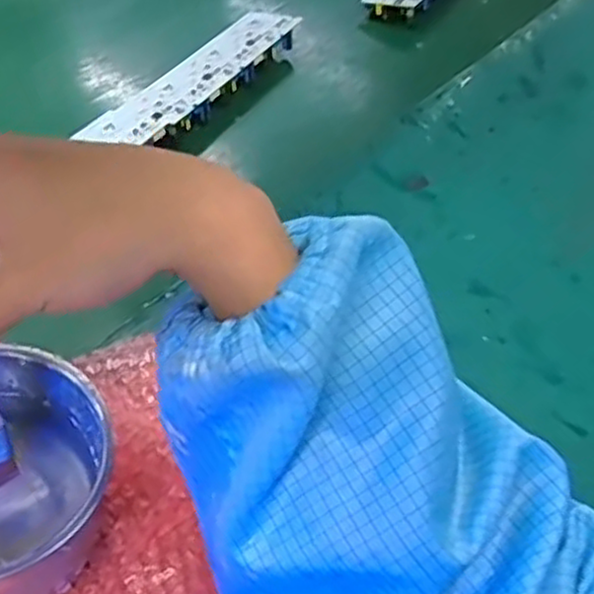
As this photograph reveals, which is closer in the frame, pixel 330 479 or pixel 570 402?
pixel 330 479

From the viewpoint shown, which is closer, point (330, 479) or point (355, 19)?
point (330, 479)

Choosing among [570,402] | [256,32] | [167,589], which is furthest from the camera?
[256,32]

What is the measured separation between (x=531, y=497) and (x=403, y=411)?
6.3cm

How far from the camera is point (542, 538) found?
0.278 m

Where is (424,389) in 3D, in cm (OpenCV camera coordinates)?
(4.5, 3.3, 27.4)

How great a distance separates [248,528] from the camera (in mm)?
278

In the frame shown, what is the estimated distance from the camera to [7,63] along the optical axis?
27.48 inches

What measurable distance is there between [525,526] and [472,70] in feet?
1.850

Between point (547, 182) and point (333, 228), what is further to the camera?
point (547, 182)

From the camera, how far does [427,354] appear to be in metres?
0.275

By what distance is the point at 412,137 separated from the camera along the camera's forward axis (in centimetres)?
65.8

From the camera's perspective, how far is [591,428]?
1.590 feet

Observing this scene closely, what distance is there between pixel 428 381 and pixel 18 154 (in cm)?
16.6

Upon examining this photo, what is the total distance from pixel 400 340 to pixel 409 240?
0.328m

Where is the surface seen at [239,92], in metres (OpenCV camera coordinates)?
(-0.055, -0.194, 0.712)

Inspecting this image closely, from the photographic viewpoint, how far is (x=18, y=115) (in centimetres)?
64.6

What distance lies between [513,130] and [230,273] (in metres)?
0.525

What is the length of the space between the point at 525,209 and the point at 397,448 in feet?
1.342

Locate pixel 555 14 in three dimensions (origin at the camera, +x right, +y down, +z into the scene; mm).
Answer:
(284, -313, 868)

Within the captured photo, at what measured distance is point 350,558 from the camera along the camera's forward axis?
26.2 cm

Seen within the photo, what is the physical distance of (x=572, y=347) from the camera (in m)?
0.534

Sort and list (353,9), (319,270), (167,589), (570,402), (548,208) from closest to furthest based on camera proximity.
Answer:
(319,270) → (167,589) → (570,402) → (548,208) → (353,9)
